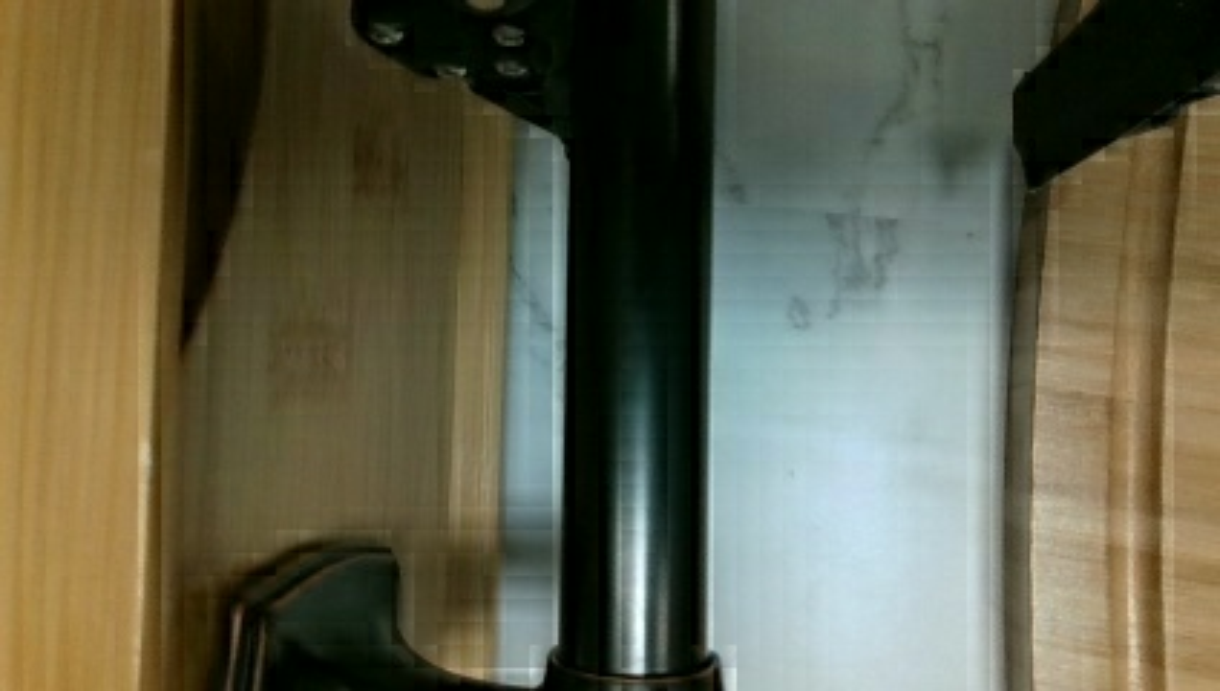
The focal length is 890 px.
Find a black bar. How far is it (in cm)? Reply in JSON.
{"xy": [634, 600], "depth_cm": 12.0}
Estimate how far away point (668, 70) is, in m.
0.122
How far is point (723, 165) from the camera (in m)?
0.214
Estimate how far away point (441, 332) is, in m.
0.185
